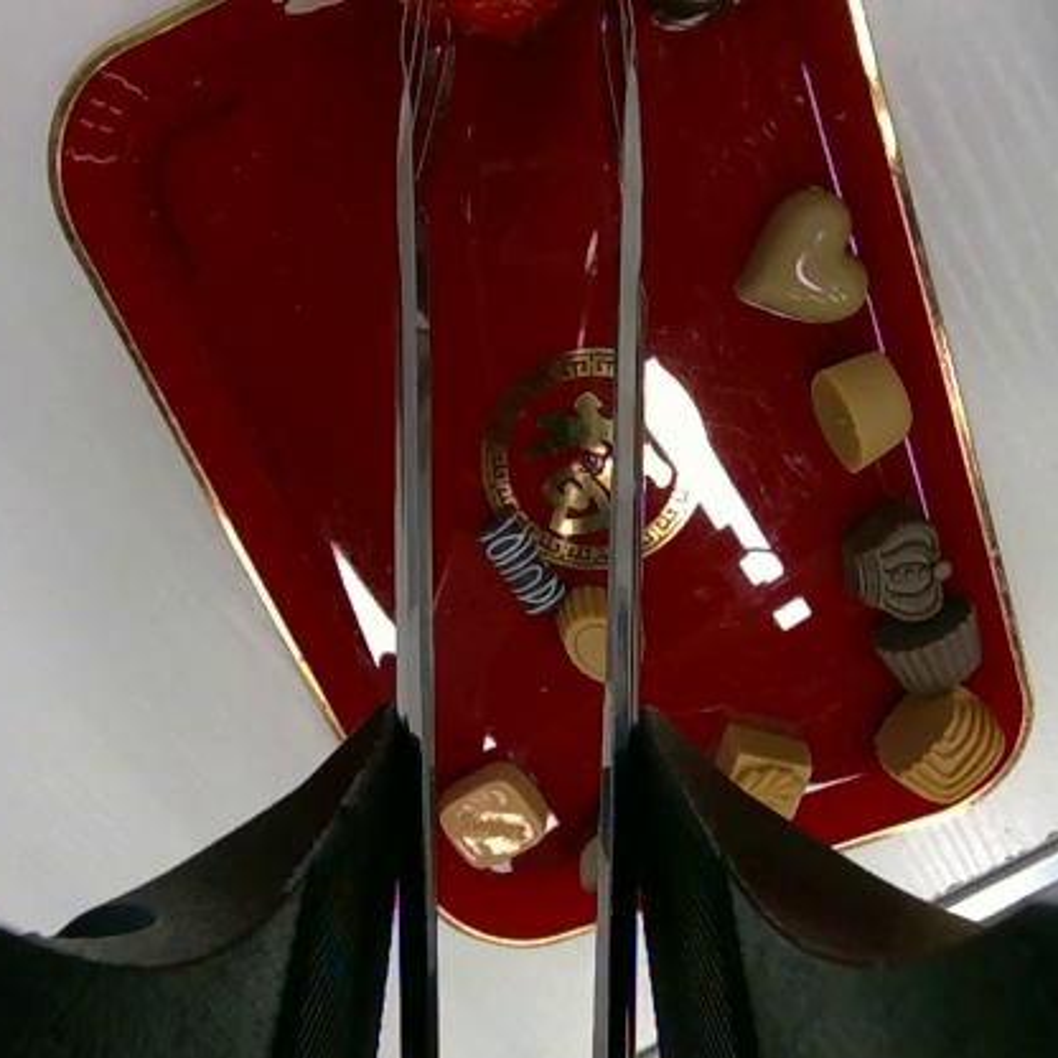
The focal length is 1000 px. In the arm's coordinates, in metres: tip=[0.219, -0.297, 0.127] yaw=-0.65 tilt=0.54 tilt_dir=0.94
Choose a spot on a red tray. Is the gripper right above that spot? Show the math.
Red tray: at (222, 164)
Where the gripper would land: (525, 550)
Error right in the picture ≈ -0.069 m
Error up in the picture ≈ 0.089 m
Picture right, in the arm's axes = (cos(yaw), sin(yaw)) = (cos(-0.65), sin(-0.65)) = (0.796, -0.605)
Picture up, in the arm's axes = (-sin(yaw), cos(yaw)) = (0.605, 0.796)
Move = error right × picture right + error up × picture up = -0.069 × (0.796, -0.605) + 0.089 × (0.605, 0.796) = (-0.001, 0.113) m
New position = tip + move = (0.219, -0.297) + (-0.001, 0.113) = (0.218, -0.184) m
Distance to move = √((-0.001)² + 0.113²) = 0.113 m
Lined up (within 0.02 m)? 0.113 ≥ 0.02, so no
